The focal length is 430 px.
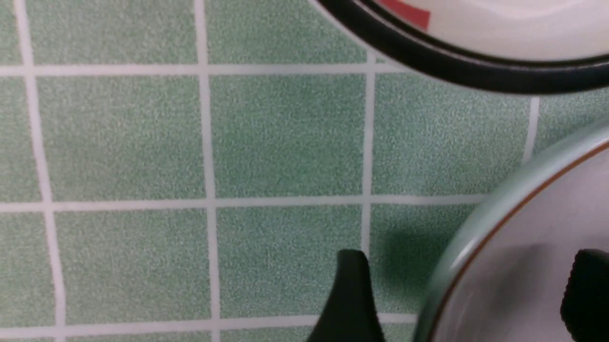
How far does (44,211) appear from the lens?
129mm

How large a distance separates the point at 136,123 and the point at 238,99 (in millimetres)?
30

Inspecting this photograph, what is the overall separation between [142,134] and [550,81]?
0.10m

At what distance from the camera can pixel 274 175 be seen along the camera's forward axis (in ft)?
0.43

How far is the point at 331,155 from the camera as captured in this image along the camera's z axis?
0.13 metres

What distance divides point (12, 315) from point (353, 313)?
0.371 feet

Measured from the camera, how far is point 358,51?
123mm

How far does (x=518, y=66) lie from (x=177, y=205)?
98 millimetres

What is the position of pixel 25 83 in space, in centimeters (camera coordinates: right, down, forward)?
(-7.8, -2.6, 12.0)

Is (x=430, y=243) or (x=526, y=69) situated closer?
(x=526, y=69)

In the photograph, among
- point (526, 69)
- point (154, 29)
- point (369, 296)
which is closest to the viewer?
point (526, 69)

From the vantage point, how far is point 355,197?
0.13 m

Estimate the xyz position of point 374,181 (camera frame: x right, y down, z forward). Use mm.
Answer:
(21, 2, 132)

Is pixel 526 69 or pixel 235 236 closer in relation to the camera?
pixel 526 69

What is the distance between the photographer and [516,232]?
0.12 metres

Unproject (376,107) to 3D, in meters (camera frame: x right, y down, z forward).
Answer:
(0.021, -0.021, 0.127)

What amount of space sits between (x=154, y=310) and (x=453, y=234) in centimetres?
9.9

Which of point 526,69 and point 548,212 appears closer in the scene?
point 526,69

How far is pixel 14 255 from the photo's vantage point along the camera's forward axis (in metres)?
0.13

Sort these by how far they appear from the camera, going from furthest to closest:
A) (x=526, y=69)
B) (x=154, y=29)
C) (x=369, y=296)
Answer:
(x=154, y=29) → (x=369, y=296) → (x=526, y=69)

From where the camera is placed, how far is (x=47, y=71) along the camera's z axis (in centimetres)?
12.0

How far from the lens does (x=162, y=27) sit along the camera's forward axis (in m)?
0.12
